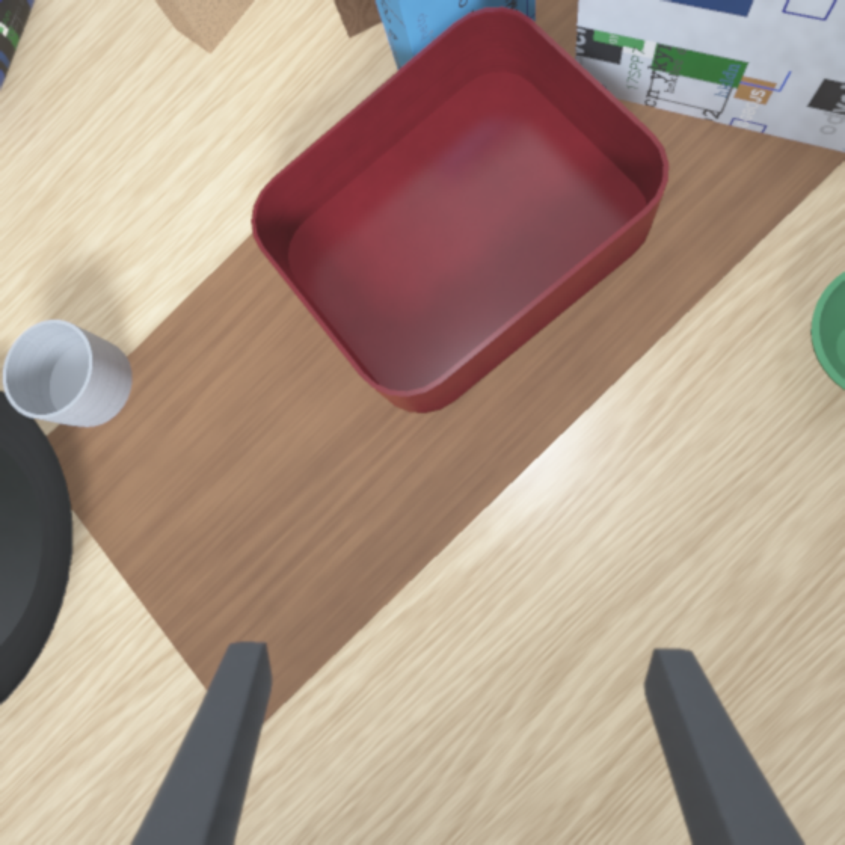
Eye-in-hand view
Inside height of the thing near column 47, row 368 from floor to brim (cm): 3.8 cm
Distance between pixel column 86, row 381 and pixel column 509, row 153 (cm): 31.7 cm
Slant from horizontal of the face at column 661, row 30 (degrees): 90°
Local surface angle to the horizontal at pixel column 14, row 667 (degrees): 25°
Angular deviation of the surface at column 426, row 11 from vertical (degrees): 0°
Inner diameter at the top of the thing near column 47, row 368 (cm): 6.2 cm
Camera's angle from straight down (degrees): 14°
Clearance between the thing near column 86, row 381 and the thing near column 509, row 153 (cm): 13.2 cm
